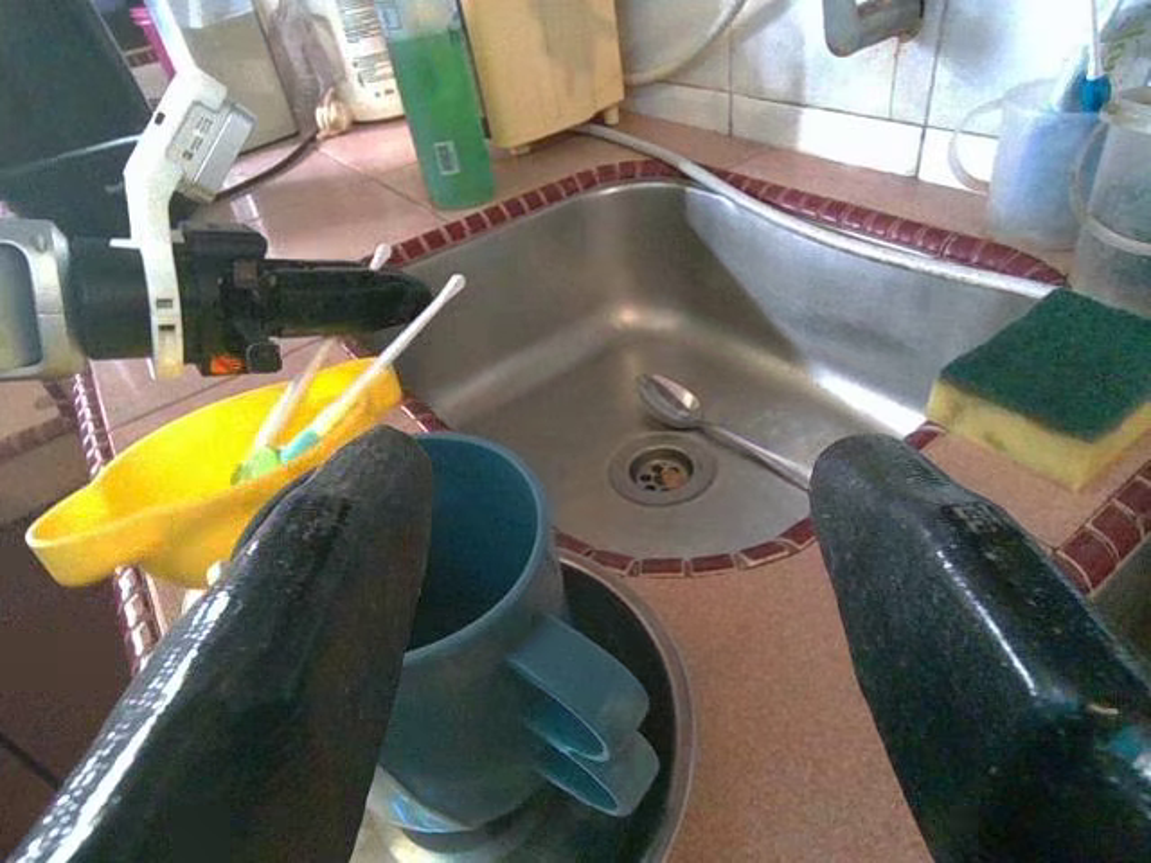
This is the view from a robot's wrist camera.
- What's the distance to the metal spoon from the camera position?
1) 611 millimeters 2) 147 millimeters 3) 72 millimeters 4) 300 millimeters
- 1
- Camera-to-drain near (660, 468) range?
1) 571 millimeters 2) 844 millimeters
- 1
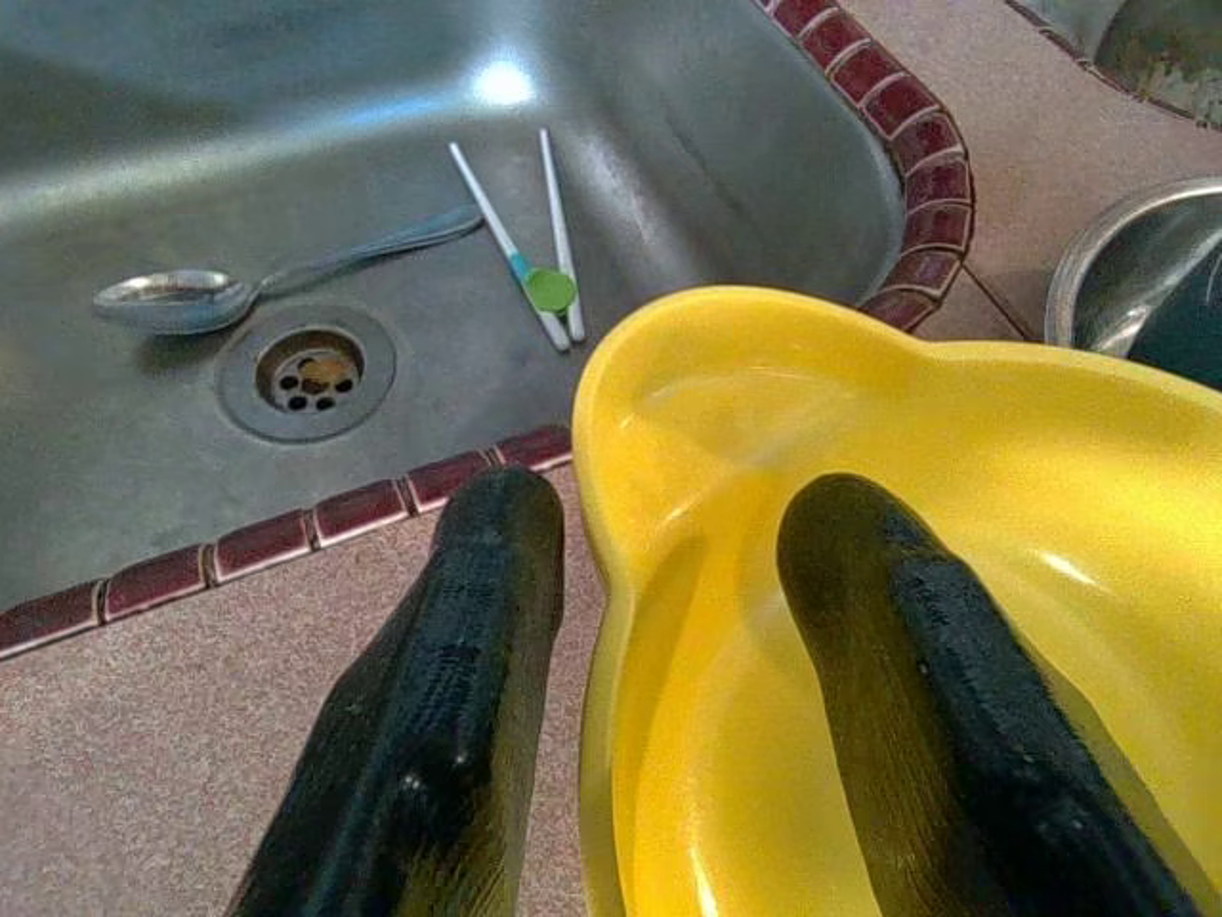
- What's the distance to the drain near (308, 371) from the camera position?
1) 208 millimeters 2) 369 millimeters
- 2
- Camera-to-spoon near (184, 300) range?
1) 650 millimeters 2) 360 millimeters
- 2
